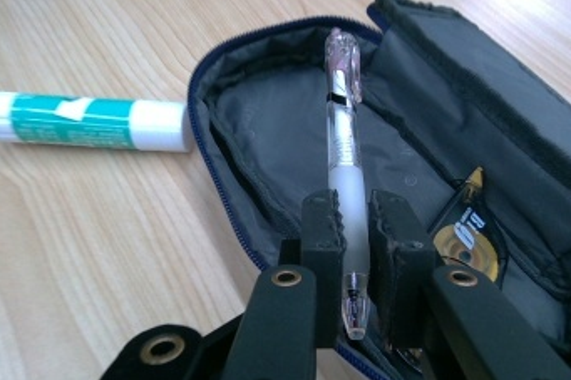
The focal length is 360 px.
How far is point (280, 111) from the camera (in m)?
0.202
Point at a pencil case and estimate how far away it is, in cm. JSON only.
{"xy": [459, 111], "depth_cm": 18.8}
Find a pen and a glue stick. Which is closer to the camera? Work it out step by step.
Pen: at (345, 181), depth: about 10.8 cm
Glue stick: at (20, 118), depth: about 17.2 cm
Compare the depths: 10.8 < 17.2
Closer: pen
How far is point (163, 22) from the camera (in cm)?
25.2
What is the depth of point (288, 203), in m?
0.172
